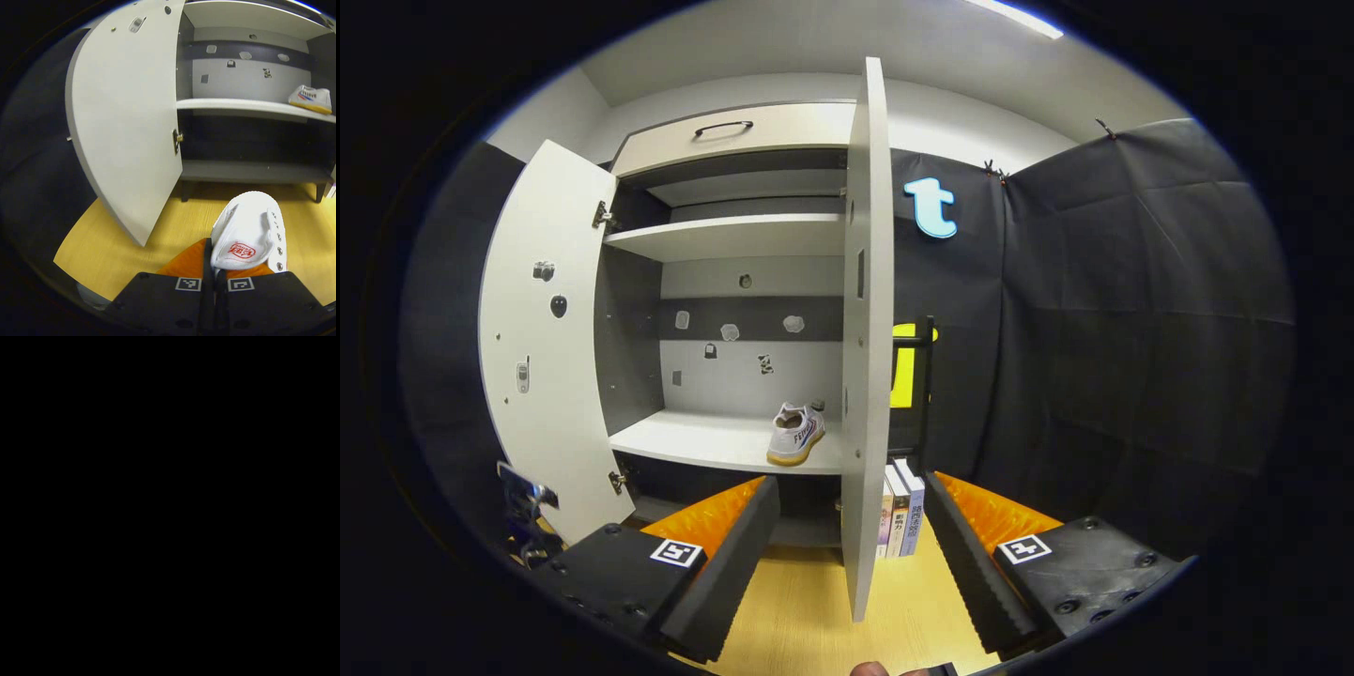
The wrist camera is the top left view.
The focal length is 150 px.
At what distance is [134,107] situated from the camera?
0.188 meters

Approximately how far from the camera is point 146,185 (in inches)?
9.40

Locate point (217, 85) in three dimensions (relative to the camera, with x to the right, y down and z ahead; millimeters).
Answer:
(164, -367, 477)

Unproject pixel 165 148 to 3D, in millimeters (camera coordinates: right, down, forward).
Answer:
(-6, -45, 298)

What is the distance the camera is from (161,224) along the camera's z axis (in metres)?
0.404

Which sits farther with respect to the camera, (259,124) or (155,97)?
(259,124)

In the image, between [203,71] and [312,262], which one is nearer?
[312,262]

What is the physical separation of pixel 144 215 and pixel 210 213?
245 mm

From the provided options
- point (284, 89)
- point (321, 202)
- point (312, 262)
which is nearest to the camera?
point (312, 262)

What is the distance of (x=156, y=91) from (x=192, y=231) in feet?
1.225

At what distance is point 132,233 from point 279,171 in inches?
15.23

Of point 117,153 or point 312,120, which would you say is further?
point 312,120

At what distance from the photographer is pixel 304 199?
12.94 inches

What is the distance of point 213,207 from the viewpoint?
0.424 metres

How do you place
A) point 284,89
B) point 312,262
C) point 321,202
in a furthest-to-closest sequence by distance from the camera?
point 284,89, point 321,202, point 312,262

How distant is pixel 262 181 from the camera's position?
31.2cm

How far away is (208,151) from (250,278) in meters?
0.465

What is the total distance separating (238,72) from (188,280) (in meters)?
0.649

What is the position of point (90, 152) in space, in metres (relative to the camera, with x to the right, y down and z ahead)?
(-0.078, -0.016, 0.132)

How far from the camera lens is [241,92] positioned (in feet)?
1.507

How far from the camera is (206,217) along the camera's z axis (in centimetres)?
39.2

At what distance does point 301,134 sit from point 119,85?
25.80 inches

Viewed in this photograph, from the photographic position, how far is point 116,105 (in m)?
0.156
